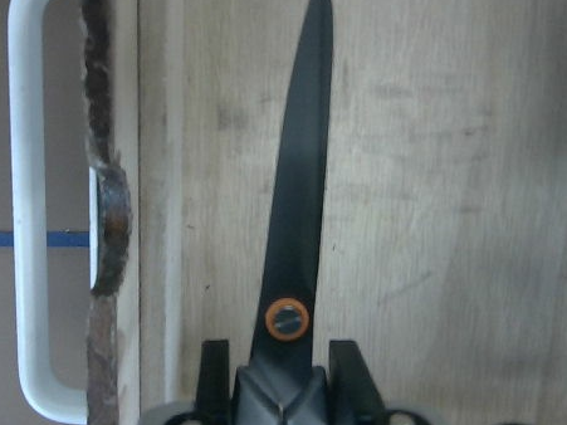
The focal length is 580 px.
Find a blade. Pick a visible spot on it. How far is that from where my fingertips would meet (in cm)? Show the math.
Where the fingertips would meet: at (278, 376), depth ≈ 16.0 cm
Blade: at (282, 364), depth ≈ 14.4 cm
Forward = object depth − fingertip depth = 14.4 − 16.0 = -1.6 cm
Right of the fingertips ≈ 0.0 cm
Down from the fingertips ≈ -0.9 cm
Straight-line distance = √(forward² + right² + down²) = √((-1.6)² + 0.0² + (-0.9)²) = 1.8 cm
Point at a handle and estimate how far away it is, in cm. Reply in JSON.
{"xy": [58, 401], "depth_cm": 22.1}
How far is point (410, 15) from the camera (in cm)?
22.8
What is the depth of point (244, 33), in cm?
23.3
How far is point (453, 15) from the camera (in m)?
0.227
